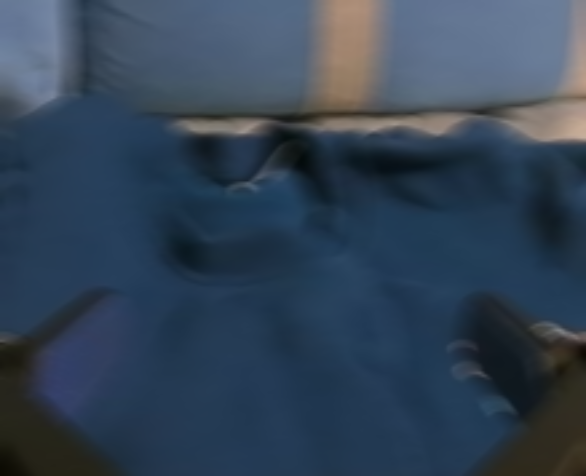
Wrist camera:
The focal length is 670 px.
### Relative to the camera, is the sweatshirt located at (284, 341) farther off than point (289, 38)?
No

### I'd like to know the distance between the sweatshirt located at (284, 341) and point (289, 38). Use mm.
214

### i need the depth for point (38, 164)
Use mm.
313

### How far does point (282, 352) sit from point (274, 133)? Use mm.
161

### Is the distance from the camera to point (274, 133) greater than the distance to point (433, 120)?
No

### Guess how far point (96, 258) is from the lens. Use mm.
313

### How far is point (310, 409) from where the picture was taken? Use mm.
283

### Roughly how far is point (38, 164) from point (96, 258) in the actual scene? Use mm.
55

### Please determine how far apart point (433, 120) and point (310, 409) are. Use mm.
278

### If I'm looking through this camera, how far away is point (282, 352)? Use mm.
305

